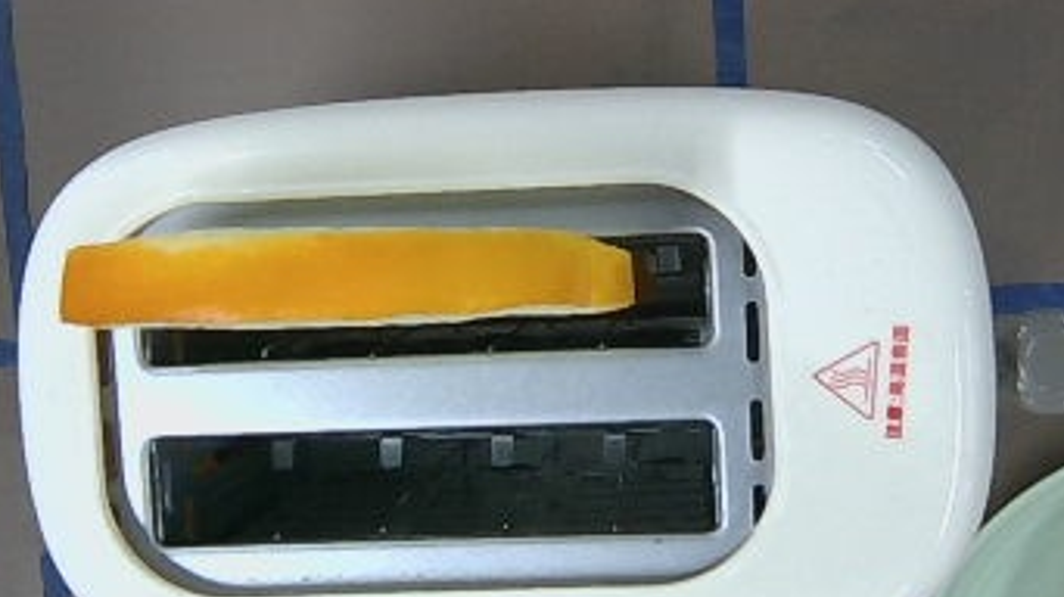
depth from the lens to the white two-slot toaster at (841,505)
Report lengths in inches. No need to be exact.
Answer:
12 inches
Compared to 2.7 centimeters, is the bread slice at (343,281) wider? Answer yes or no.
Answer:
no
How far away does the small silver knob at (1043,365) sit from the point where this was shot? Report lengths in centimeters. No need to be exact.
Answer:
33 centimeters
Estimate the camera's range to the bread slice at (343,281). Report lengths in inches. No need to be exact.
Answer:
9 inches
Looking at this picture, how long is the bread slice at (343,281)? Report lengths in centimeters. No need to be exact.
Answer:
10 centimeters
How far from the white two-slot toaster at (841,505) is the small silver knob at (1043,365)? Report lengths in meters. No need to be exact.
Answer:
0.06 meters
